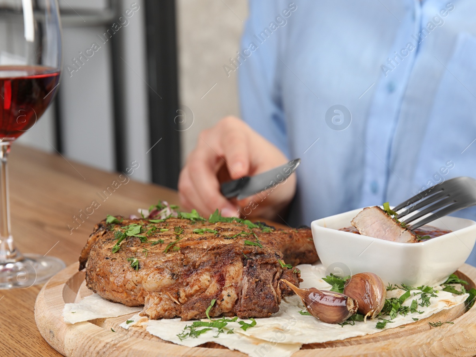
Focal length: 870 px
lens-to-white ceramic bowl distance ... 527 mm
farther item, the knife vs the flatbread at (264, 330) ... The knife
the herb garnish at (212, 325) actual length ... 45 mm
